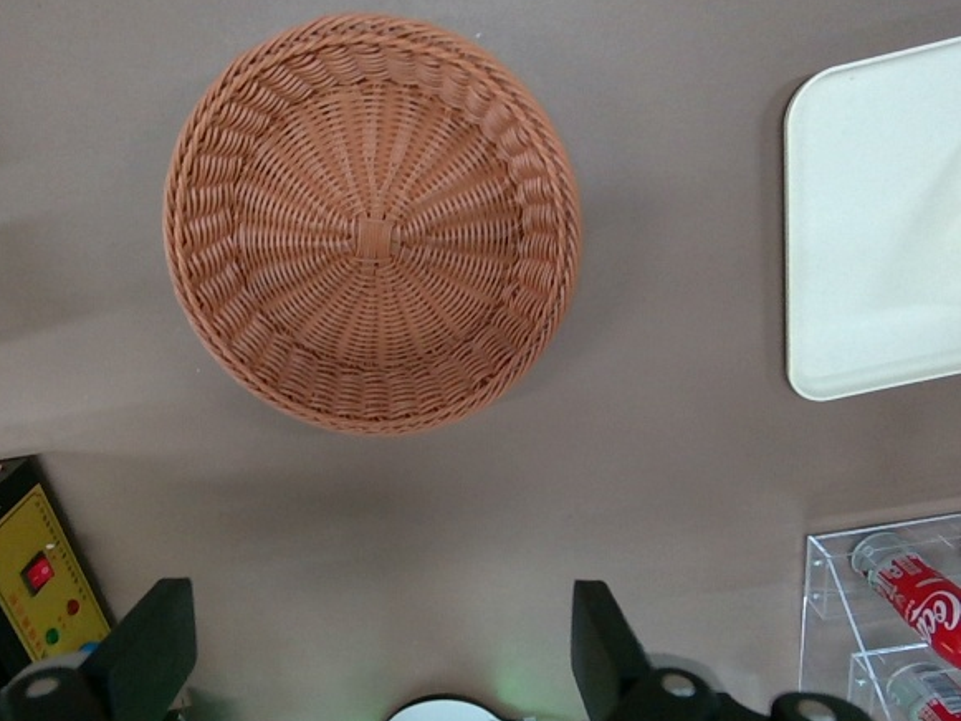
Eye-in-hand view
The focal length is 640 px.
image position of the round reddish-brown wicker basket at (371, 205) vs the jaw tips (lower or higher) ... higher
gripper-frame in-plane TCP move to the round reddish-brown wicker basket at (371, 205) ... 0.034m to the left, then 0.131m up
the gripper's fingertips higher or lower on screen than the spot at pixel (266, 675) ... higher
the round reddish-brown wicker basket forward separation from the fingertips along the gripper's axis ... 0.342m
